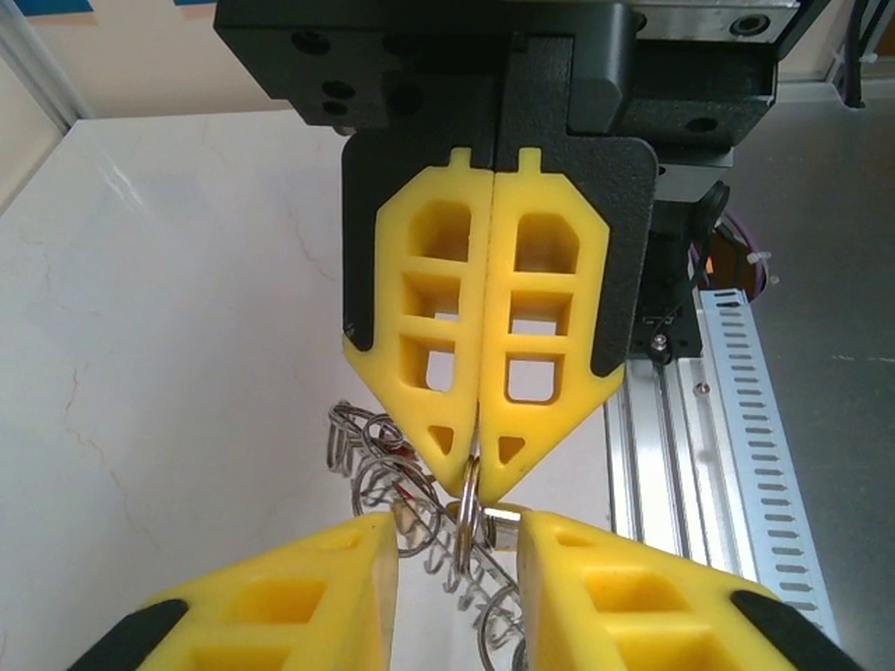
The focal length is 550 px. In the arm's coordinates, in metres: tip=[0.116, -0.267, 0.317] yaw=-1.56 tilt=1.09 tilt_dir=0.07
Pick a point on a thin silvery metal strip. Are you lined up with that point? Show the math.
Thin silvery metal strip: pixel (788, 565)
Going straight down, the gripper lands at: (466, 560)
Gap right in the image: about 0.182 m
Gap up in the image: about 0.065 m
Image right, in the arm's axes = (cos(yaw), sin(yaw)) = (cos(-1.56), sin(-1.56)) = (0.011, -1.000)
Image up, in the arm's axes = (-sin(yaw), cos(yaw)) = (1.000, 0.011)
Move = gap right * image right + gap up * image up = 0.182 * (0.011, -1.000) + 0.065 * (1.000, 0.011) = (0.067, -0.181) m
New position = tip + move = (0.116, -0.267) + (0.067, -0.181) = (0.183, -0.448) m
Distance to move = sqrt(0.067^2 + (-0.181)^2) = 0.193 m
Lined up (within 0.02 m)? 0.193 >= 0.02, so no
